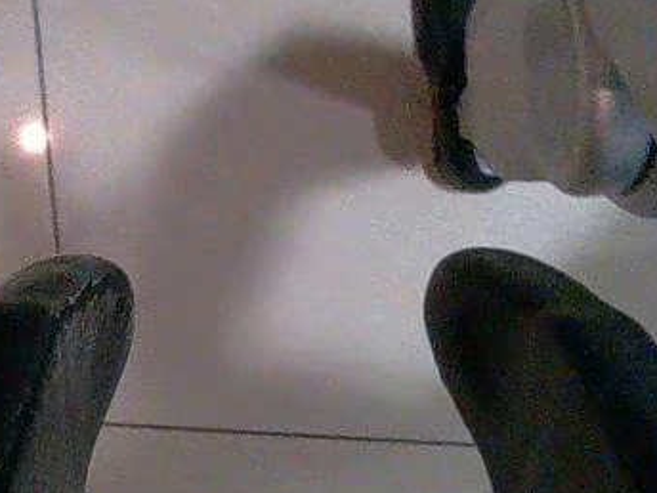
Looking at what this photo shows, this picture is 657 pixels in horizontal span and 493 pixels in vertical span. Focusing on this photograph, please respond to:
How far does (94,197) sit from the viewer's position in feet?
2.010

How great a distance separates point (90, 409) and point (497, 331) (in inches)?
1.84

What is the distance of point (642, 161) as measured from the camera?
0.224 m

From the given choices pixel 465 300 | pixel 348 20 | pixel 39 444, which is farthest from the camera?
pixel 348 20

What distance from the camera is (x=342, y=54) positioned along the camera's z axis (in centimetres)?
57.7

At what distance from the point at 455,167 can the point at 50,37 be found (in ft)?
1.038

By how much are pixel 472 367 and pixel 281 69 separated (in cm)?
50.6

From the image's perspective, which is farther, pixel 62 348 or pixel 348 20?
pixel 348 20

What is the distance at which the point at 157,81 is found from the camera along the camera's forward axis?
582 millimetres

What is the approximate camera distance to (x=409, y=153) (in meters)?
0.603

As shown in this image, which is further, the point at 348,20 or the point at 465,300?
the point at 348,20

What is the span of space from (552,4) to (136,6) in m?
0.400

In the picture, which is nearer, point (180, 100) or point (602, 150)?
point (602, 150)

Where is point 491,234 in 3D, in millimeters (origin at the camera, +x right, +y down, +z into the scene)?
(124, -10, 625)

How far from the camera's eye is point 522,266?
96 millimetres

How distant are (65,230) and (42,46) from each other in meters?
0.149

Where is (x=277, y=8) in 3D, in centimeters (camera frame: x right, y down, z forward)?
(-3.7, -17.5, 56.5)

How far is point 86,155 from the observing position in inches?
23.65

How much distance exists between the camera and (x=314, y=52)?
1.890 feet

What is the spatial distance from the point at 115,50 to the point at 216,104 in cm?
8.8

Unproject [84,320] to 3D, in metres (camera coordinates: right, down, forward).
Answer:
(-0.026, 0.008, 0.081)

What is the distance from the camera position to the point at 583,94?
0.223 metres

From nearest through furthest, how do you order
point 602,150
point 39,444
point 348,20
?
1. point 39,444
2. point 602,150
3. point 348,20
